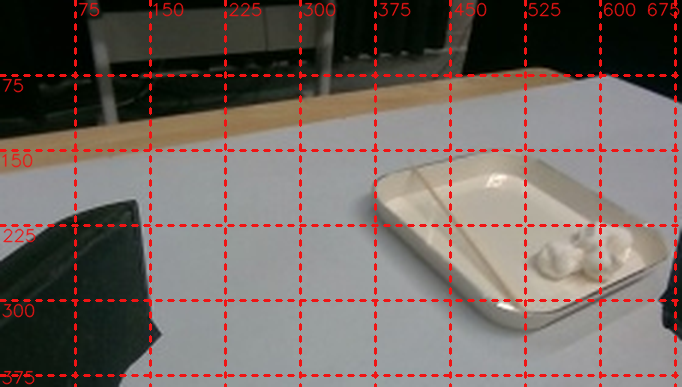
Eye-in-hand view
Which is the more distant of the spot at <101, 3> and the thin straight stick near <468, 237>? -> the spot at <101, 3>
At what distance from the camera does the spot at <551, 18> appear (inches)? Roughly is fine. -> approx. 47 inches
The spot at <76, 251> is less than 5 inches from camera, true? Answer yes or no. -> yes
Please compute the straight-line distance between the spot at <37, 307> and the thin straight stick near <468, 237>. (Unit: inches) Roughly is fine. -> approx. 12 inches
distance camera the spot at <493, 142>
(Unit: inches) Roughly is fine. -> approx. 18 inches
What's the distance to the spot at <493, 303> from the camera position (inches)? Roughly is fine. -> approx. 10 inches
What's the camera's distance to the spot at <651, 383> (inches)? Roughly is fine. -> approx. 10 inches
